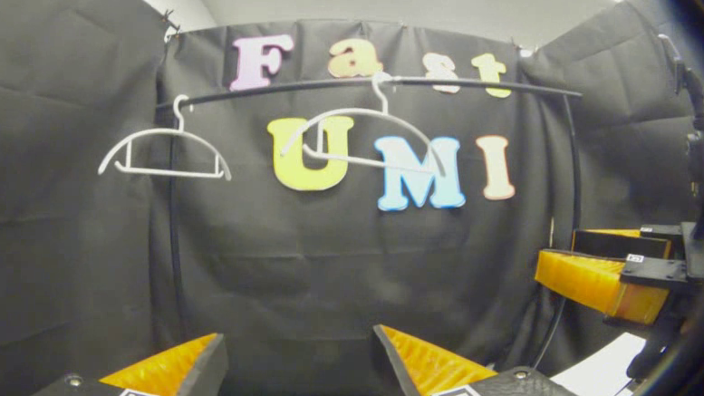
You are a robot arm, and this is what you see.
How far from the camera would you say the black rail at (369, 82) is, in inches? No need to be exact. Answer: 20 in.
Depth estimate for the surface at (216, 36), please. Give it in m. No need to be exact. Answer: 0.97 m.
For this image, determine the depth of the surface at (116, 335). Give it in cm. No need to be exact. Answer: 60 cm.
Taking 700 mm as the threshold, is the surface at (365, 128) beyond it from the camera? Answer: Yes.
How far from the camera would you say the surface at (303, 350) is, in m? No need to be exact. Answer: 0.93 m.
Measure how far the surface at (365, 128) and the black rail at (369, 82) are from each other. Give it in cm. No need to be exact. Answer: 50 cm.
